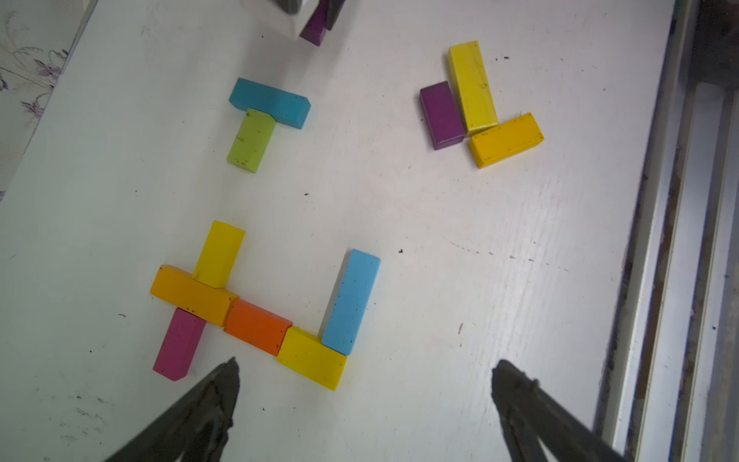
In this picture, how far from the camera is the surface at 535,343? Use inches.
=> 8.9
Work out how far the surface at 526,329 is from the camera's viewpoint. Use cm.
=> 22.9
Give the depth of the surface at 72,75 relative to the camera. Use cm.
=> 35.7
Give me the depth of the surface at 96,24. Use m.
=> 0.366
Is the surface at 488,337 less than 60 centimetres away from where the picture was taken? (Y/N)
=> Y
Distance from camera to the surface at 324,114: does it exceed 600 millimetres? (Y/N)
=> N
